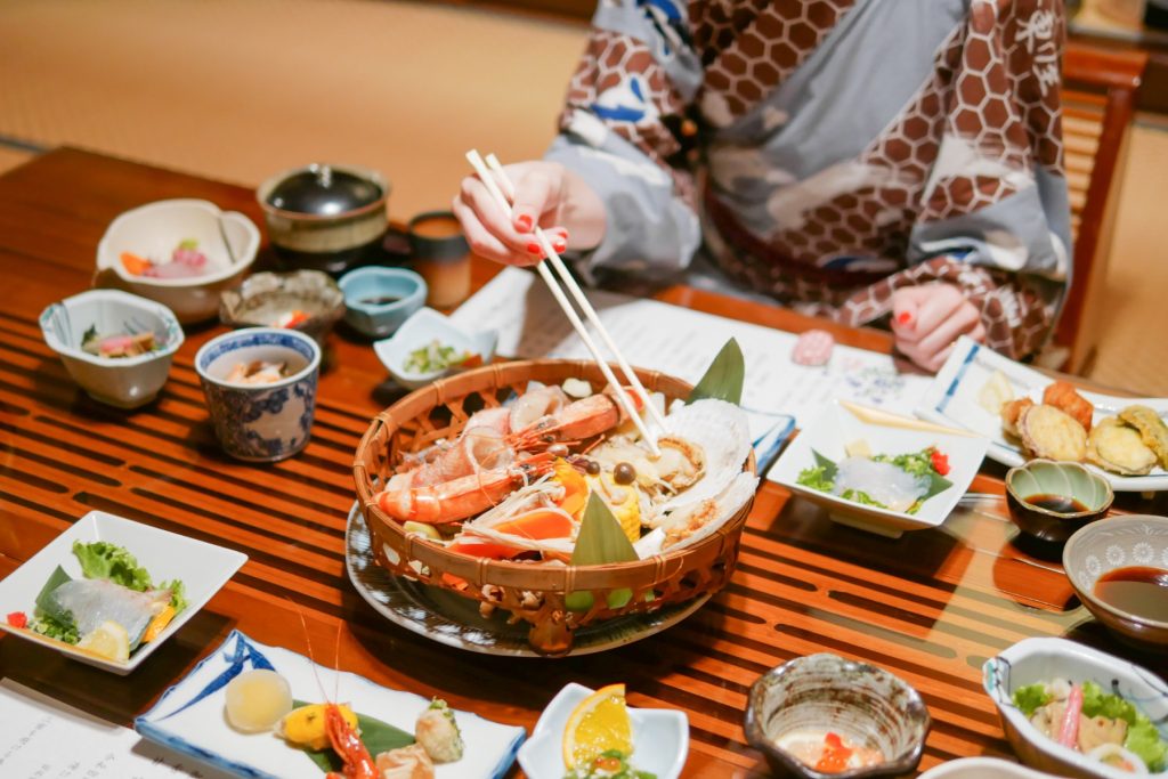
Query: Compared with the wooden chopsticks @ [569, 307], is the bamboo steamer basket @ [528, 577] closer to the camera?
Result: Yes.
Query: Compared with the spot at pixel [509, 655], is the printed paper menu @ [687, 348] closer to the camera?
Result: No.
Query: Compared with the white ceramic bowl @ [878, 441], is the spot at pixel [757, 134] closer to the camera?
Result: No.
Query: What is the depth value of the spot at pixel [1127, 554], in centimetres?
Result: 93.6 cm.
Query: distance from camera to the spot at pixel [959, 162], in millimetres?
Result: 1218 mm.
